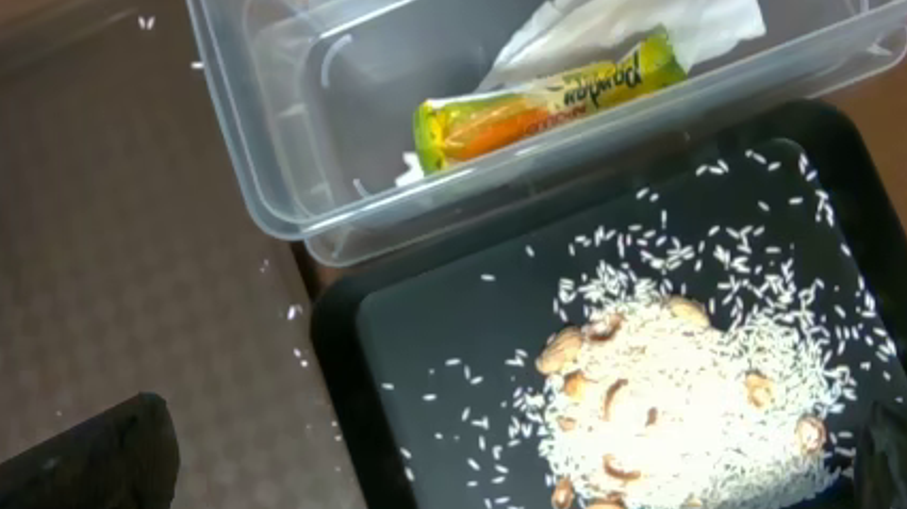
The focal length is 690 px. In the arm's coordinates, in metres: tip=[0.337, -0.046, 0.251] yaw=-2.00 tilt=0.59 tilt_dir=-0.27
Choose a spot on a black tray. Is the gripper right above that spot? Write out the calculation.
Black tray: pixel (416, 314)
Where the gripper would land: (560, 355)
Offset right in the image ≈ -0.074 m
Offset up in the image ≈ 0.020 m
Image right, in the arm's axes = (cos(yaw), sin(yaw)) = (cos(-2.00), sin(-2.00)) = (-0.416, -0.909)
Image up, in the arm's axes = (-sin(yaw), cos(yaw)) = (0.909, -0.416)
Move = offset right · image right + offset up · image up = -0.074 · (-0.416, -0.909) + 0.020 · (0.909, -0.416) = (0.049, 0.059) m
Target = tip + move = (0.337, -0.046) + (0.049, 0.059) = (0.386, 0.013) m
Length of the move = √(0.049² + 0.059²) = 0.077 m
Lined up (within 0.02 m)? 0.077 ≥ 0.02, so no
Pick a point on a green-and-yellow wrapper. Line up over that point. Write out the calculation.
Green-and-yellow wrapper: pixel (467, 124)
Where the gripper would land: (560, 355)
Offset right in the image ≈ -0.043 m
Offset up in the image ≈ 0.109 m
Image right, in the arm's axes = (cos(yaw), sin(yaw)) = (cos(-2.00), sin(-2.00)) = (-0.416, -0.909)
Image up, in the arm's axes = (-sin(yaw), cos(yaw)) = (0.909, -0.416)
Move = offset right · image right + offset up · image up = -0.043 · (-0.416, -0.909) + 0.109 · (0.909, -0.416) = (0.117, -0.006) m
Target = tip + move = (0.337, -0.046) + (0.117, -0.006) = (0.454, -0.052) m
Length of the move = √(0.117² + (-0.006)²) = 0.117 m
Already lined up (within 0.02 m)? 0.117 ≥ 0.02, so no
